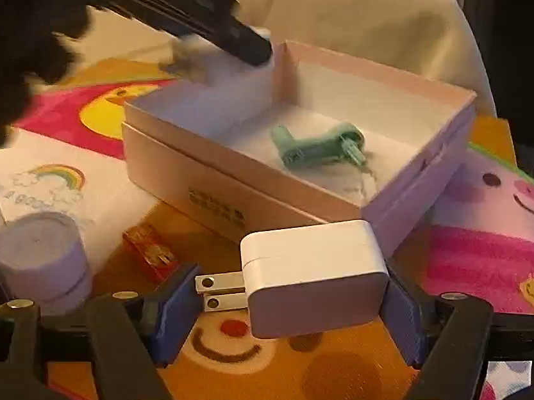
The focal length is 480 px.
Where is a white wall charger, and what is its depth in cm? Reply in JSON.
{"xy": [313, 276], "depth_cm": 11.2}
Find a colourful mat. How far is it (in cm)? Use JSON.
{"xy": [506, 241], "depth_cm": 31.3}
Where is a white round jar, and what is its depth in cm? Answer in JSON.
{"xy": [44, 260], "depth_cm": 22.6}
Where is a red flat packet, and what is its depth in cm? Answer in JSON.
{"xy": [150, 251], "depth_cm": 28.1}
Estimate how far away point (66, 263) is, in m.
0.23
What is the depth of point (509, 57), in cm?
96.3
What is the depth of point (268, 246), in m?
0.12
